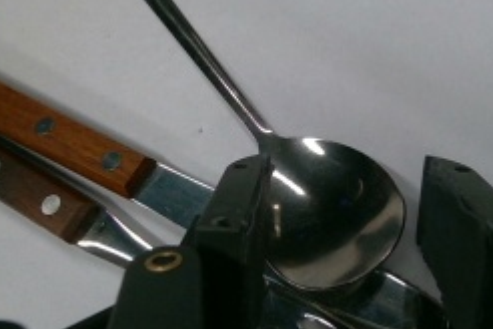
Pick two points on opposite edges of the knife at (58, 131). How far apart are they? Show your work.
Real span ≈ 1.4 cm
Opposite edges: (46, 156), (67, 115)
Apparent span = √((67 - 46)² + (156 - 115)²) = 46 px
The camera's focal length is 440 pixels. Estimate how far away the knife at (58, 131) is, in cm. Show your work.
Depth = focal length × real span / apparent span = 440 × 1.4 / 46 = 13.4 cm
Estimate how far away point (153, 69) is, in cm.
14.5
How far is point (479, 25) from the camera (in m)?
0.135
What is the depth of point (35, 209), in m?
0.123
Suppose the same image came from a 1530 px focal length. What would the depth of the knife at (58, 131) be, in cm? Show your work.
Depth = focal length × real span / apparent span = 1530 × 1.4 / 46 = 46.6 cm
